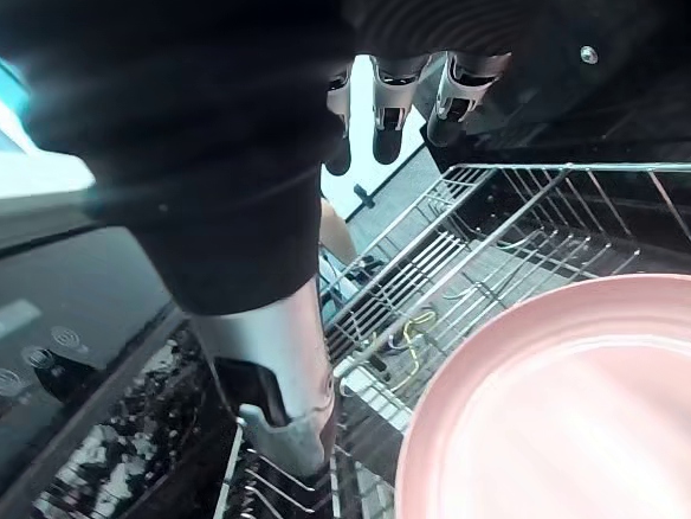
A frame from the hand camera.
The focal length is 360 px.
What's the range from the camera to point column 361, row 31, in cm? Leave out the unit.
7

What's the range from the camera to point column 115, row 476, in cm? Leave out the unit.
26

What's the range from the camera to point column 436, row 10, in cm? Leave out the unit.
7

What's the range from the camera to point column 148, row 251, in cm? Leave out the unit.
6

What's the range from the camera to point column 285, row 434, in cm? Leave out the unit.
9

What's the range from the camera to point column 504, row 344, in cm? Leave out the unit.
22

